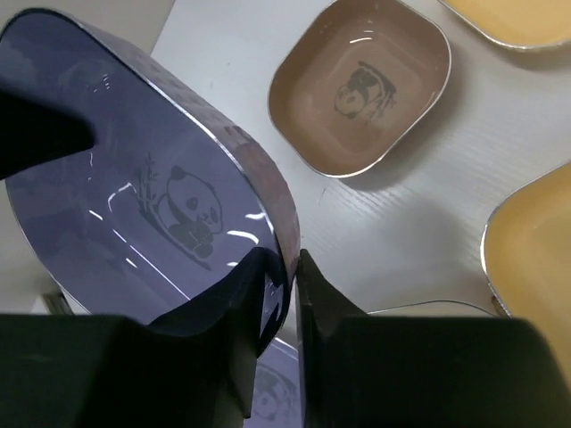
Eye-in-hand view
Work out whether the surface at (233, 327) or the surface at (508, 338) is the more distant one. Tell me briefly. The surface at (233, 327) sits farther back.
What's the distance from my viewpoint to the surface at (463, 250)? Round it. Tell me briefly. 26cm.
Say which is nearer to the lens: the surface at (194, 250) or the surface at (497, 160). Tell me briefly. Looks like the surface at (194, 250).
How far off is the surface at (146, 303) from whoever took this picture? Round it. Tell me briefly. It's roughly 19cm from the lens.
Need depth of the surface at (43, 239) from the camera. Round it. Tell me briefly. Maybe 18cm.
distance from the surface at (194, 250) to the surface at (508, 338)? Round it. Tell me briefly. Best guess: 16cm.
